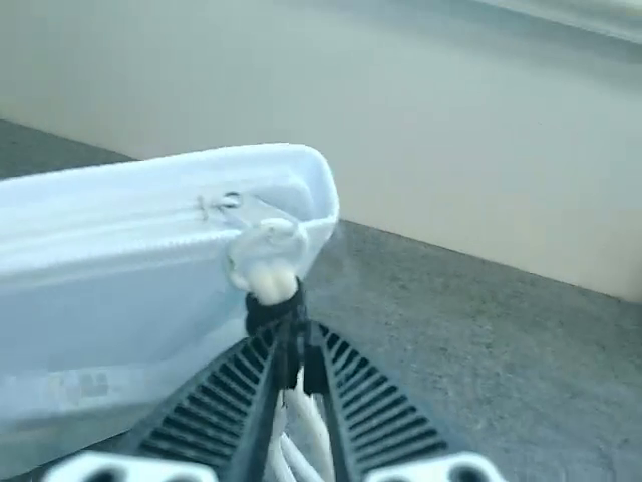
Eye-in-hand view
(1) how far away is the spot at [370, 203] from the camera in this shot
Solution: 48.2cm
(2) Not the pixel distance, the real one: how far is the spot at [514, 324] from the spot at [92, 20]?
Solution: 50.3cm
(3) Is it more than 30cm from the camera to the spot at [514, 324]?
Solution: Yes
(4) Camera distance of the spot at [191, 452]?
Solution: 7.9cm
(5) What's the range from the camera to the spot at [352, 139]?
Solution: 45.7cm
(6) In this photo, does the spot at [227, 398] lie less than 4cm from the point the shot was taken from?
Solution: No
